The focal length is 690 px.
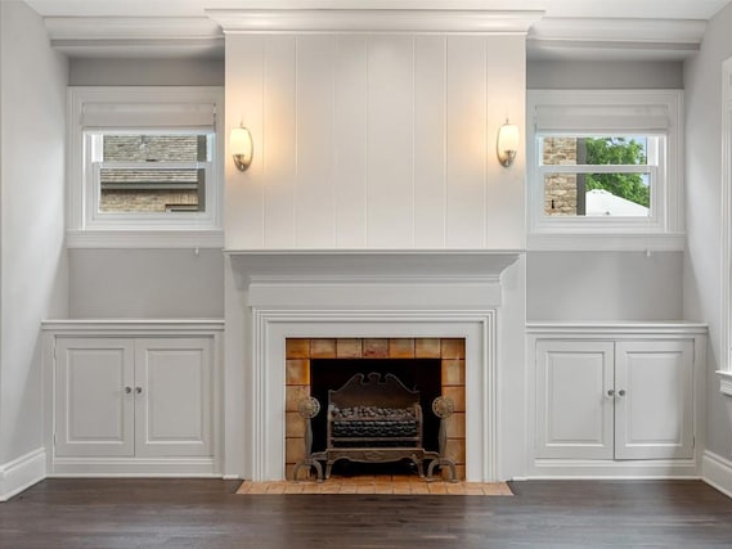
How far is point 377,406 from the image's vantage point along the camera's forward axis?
4.07 m

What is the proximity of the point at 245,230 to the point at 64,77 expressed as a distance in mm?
1598

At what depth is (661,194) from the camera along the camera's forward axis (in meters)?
4.45

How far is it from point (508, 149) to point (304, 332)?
1.53 metres

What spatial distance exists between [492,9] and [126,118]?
7.65 ft

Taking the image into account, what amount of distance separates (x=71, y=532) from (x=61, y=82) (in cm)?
268

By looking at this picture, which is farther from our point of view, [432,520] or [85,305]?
[85,305]

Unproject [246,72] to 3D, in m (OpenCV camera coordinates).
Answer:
(-0.68, -1.15, 3.91)

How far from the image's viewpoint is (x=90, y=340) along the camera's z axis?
13.0ft

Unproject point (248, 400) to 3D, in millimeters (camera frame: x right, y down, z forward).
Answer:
(-671, 723, 3925)

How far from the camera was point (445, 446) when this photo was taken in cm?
390

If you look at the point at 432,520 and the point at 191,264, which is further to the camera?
the point at 191,264

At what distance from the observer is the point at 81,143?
4.34m

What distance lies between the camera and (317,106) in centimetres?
391

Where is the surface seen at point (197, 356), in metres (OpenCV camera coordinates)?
(-0.98, 0.48, 3.97)

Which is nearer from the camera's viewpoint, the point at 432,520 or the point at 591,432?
the point at 432,520

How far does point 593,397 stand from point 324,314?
162cm

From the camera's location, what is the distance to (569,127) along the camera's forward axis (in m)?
4.39

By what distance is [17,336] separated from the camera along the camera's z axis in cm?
368

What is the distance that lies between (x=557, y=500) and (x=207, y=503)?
1799 millimetres

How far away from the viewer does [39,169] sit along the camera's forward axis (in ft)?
12.9
